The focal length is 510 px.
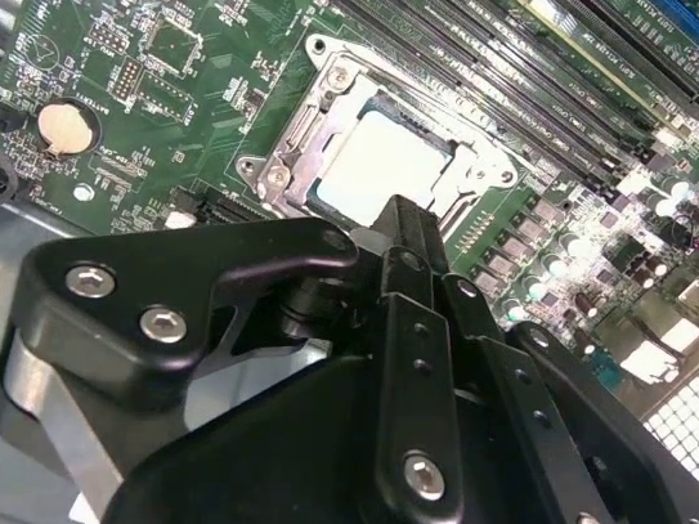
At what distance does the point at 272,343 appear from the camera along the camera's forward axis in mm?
107

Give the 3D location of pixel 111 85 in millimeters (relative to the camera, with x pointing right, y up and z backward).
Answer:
(-93, 69, -201)

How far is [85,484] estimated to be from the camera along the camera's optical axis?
6.8 centimetres

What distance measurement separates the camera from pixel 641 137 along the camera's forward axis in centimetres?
20.4

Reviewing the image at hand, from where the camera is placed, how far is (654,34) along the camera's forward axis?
19.2 cm

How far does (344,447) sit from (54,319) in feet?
0.137

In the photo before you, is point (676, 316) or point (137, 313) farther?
point (676, 316)

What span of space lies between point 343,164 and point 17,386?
152 mm

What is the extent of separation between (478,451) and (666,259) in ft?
0.677

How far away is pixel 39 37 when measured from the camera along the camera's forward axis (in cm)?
19.3

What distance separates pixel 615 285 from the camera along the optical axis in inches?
9.63

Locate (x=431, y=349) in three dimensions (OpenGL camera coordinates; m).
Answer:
(0.014, -0.015, -0.088)

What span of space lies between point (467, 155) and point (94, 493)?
179 mm

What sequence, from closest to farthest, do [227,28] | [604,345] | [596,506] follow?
1. [596,506]
2. [227,28]
3. [604,345]

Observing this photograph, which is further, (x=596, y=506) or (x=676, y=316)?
(x=676, y=316)

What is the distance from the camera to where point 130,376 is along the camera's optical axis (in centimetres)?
6.7

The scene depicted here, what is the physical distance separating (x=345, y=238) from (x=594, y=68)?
0.148m

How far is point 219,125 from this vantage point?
20.8cm

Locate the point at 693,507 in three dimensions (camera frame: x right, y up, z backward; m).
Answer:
(0.056, -0.040, -0.080)

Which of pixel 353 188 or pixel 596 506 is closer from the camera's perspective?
pixel 596 506

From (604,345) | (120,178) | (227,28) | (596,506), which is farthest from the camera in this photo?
(604,345)

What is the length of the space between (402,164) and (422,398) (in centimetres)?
14.6

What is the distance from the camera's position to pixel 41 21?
0.624 feet
